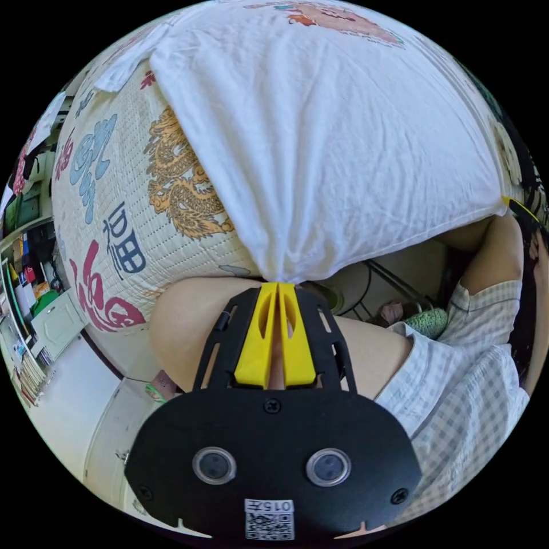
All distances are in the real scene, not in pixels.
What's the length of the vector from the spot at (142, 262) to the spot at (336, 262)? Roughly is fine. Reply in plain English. As the crow flies, the spot at (142, 262) to the spot at (336, 262) is 10 in.
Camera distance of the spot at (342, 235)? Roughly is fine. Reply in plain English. The spot at (342, 235) is at a depth of 6 in.
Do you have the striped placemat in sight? No
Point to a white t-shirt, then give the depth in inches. (321, 143), 5 in
